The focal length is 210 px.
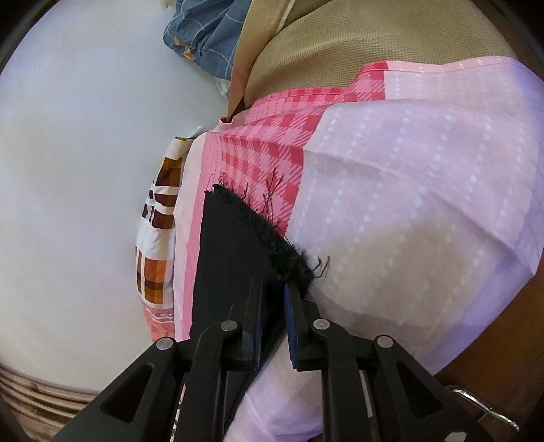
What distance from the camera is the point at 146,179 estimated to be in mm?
626

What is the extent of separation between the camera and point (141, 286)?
633 mm

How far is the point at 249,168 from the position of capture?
192 millimetres

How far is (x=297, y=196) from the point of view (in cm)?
13.5

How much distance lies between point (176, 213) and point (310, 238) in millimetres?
543

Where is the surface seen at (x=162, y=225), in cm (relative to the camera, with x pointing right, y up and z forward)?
(-33.0, 1.5, 58.3)

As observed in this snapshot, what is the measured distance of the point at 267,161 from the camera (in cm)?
16.5

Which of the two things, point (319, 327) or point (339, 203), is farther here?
point (339, 203)

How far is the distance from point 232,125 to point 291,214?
0.360 m

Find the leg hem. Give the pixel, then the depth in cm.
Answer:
(272,235), 14.4 cm

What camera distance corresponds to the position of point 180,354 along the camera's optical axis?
0.062 meters

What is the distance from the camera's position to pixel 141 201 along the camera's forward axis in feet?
2.113

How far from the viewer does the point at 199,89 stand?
58.3 cm

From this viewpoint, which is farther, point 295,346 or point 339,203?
point 339,203

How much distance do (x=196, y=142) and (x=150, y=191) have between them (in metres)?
0.245

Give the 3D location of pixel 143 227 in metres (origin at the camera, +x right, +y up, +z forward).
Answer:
(-0.433, 0.010, 0.620)

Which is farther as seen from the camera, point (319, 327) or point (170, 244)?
point (170, 244)

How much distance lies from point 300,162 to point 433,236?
9.3 centimetres
